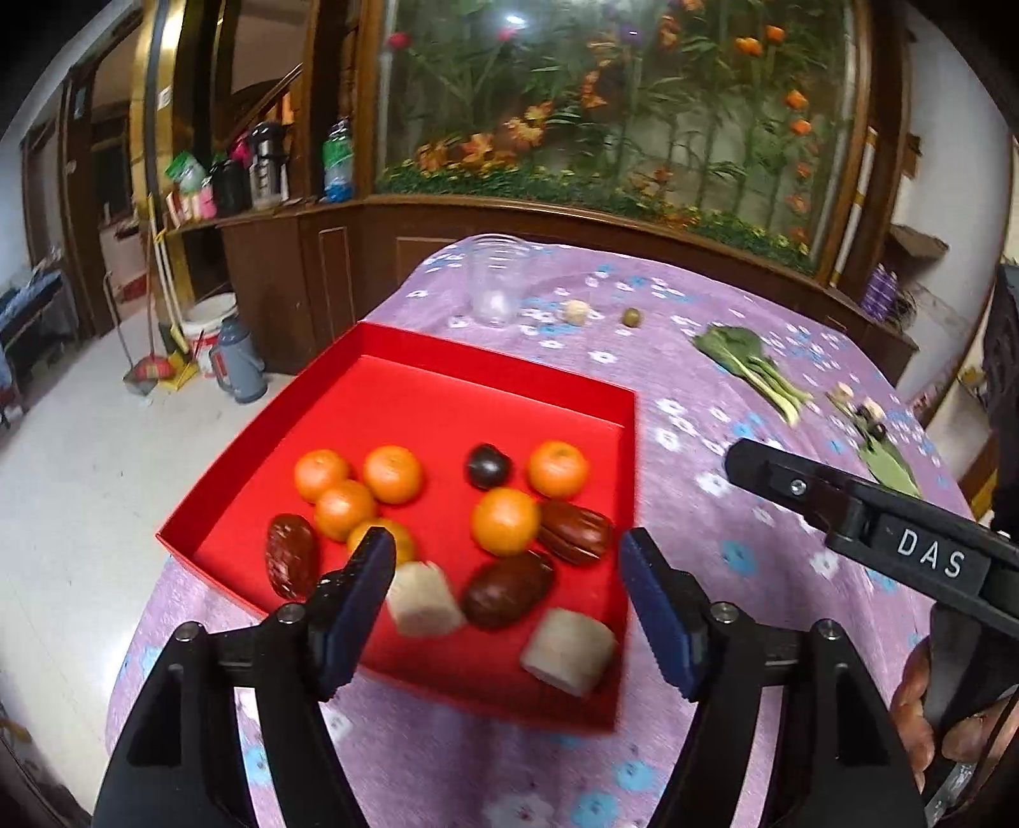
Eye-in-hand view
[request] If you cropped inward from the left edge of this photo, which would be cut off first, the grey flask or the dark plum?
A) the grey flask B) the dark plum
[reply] A
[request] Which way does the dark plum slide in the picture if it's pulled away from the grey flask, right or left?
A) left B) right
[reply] B
